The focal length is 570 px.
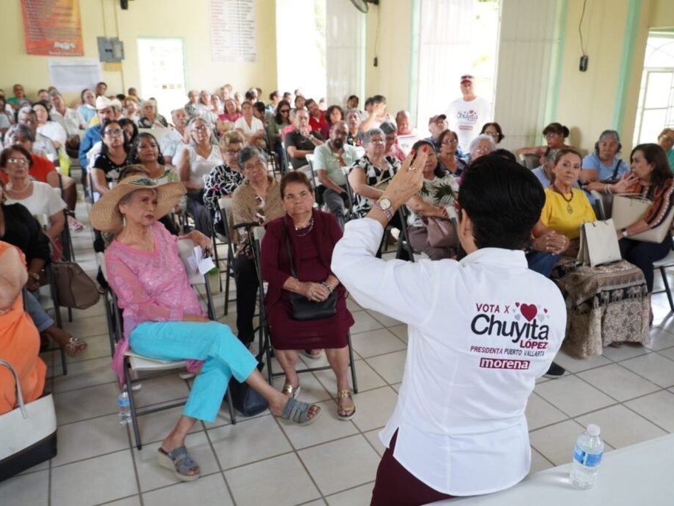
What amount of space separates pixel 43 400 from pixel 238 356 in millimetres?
793

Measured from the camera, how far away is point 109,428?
8.76 ft

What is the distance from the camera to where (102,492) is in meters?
2.27

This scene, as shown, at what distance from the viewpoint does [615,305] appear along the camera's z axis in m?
3.30

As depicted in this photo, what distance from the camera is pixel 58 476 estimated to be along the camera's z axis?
7.72ft

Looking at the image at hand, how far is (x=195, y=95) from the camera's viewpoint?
10270 mm

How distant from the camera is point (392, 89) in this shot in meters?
8.07

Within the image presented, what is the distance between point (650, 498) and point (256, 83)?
39.2 ft

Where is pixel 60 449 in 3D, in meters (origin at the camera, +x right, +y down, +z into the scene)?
(-1.22, 0.87, 2.53)

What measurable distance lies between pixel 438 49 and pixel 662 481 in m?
6.72

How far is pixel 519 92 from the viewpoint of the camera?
230 inches

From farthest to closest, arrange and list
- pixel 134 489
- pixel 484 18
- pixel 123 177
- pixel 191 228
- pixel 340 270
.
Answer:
pixel 484 18 → pixel 191 228 → pixel 123 177 → pixel 134 489 → pixel 340 270

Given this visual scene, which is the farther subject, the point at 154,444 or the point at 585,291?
the point at 585,291

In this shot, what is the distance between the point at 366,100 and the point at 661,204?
5223 millimetres

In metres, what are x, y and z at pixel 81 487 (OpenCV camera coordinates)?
(-1.02, 0.94, 2.29)

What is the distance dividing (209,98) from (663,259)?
27.2ft

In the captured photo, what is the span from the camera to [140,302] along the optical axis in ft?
8.25

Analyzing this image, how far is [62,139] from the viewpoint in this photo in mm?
7596

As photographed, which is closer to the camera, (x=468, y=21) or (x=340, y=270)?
(x=340, y=270)

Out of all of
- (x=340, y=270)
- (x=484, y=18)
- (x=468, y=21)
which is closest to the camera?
(x=340, y=270)

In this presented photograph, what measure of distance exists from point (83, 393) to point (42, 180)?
8.26ft

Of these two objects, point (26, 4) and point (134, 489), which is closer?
point (134, 489)

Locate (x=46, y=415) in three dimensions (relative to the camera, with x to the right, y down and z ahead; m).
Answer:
(-1.19, 0.66, 2.34)
